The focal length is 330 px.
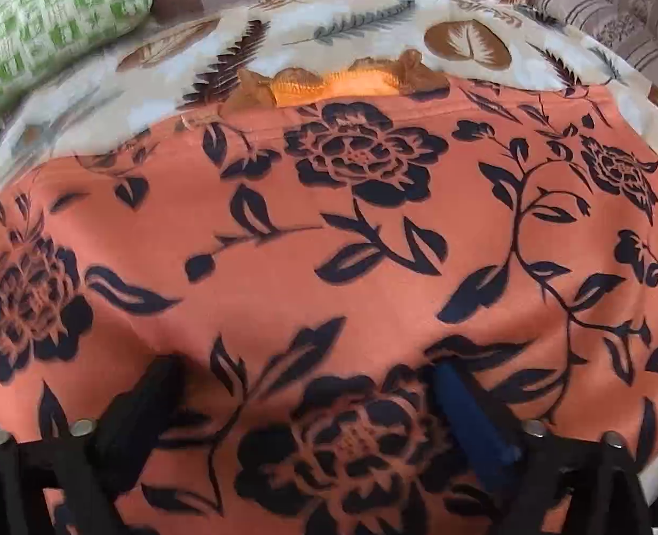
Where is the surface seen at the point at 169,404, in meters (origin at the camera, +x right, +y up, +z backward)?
(-0.048, -0.042, -0.085)

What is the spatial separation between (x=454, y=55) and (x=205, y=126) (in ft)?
0.84

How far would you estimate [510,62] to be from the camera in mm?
258

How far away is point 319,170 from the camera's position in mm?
134

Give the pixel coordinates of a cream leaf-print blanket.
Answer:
(358,26)

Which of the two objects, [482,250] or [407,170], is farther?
[407,170]

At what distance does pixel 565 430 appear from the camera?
0.08 meters

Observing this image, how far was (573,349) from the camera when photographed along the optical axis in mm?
90

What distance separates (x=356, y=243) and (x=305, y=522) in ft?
0.30

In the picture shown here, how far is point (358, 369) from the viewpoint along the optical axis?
0.305ft

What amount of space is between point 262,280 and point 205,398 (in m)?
0.04

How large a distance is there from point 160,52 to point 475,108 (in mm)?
347

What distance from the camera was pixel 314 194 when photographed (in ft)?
0.42

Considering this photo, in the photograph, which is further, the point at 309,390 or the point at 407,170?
the point at 407,170

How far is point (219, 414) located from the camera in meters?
0.09

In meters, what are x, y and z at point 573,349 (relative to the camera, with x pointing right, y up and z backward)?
(0.087, -0.028, -0.090)

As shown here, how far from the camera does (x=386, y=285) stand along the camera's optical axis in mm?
104

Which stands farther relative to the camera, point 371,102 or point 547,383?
point 371,102
